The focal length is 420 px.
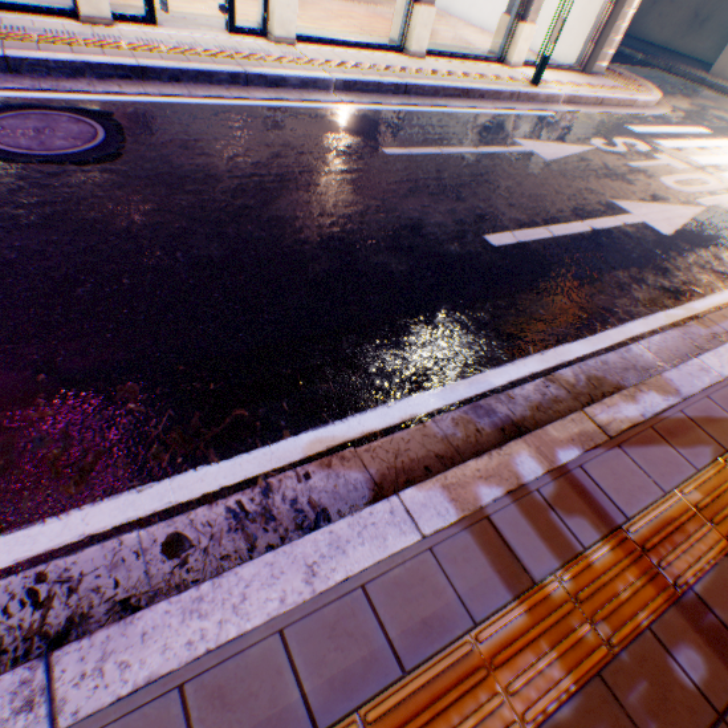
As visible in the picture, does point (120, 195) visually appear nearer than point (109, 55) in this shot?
Yes

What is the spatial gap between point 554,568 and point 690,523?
2.91 ft

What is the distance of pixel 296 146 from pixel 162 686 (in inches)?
203

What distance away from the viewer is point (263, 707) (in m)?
1.39

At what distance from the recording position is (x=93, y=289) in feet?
9.15

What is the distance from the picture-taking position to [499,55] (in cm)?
1004

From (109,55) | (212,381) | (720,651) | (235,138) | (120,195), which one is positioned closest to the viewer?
(720,651)

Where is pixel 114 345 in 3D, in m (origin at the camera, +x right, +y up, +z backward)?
(-1.49, 0.11, -2.51)

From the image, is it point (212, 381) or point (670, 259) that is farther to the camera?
point (670, 259)

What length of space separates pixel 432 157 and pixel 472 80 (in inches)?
160

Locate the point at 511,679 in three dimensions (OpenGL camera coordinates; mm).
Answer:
(542, -1163, -1582)

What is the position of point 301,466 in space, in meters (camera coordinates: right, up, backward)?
(-0.33, -0.53, -2.22)

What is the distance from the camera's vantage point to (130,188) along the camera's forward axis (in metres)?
3.70

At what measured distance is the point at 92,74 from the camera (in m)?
5.10

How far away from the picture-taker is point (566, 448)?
239cm

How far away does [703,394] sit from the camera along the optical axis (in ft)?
9.75

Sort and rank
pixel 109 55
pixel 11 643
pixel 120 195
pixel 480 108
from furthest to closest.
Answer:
pixel 480 108
pixel 109 55
pixel 120 195
pixel 11 643

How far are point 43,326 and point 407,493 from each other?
233 centimetres

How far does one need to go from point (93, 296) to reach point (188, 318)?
63 cm

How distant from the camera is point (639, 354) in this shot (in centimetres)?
349

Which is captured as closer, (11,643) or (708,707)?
(11,643)

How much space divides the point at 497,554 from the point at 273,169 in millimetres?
4222

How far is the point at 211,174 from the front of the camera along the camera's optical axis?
4163mm
